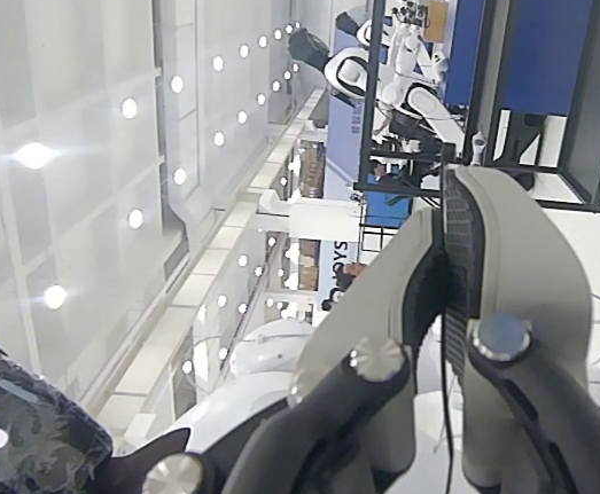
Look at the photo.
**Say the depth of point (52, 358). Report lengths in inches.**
179.9 inches

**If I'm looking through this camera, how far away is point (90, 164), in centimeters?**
464.5 centimeters

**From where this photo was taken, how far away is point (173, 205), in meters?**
5.687 meters

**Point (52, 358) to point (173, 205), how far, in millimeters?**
1734 millimeters

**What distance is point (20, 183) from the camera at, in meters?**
4.072 meters

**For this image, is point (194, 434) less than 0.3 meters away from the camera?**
no

